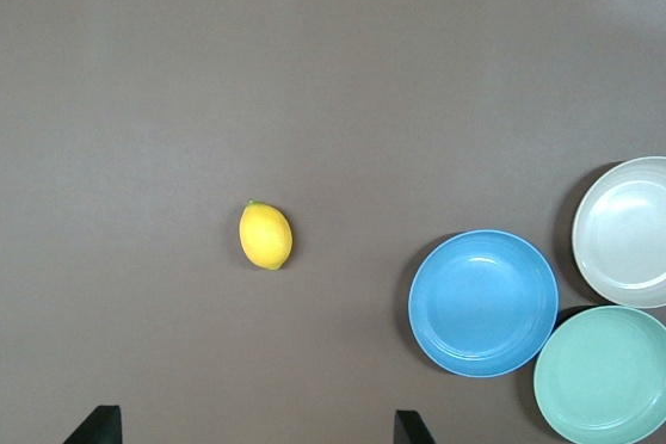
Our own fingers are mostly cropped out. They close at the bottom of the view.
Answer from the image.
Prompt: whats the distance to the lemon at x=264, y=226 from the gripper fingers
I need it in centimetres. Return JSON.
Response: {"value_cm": 42.2}

